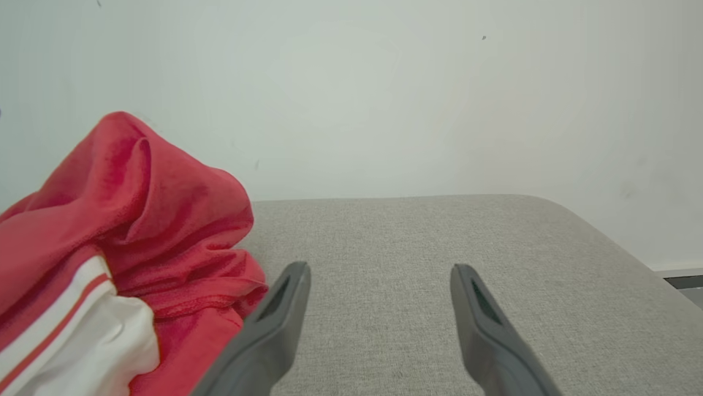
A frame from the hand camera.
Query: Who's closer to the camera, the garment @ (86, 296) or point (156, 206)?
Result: Pretty sure it's the garment @ (86, 296).
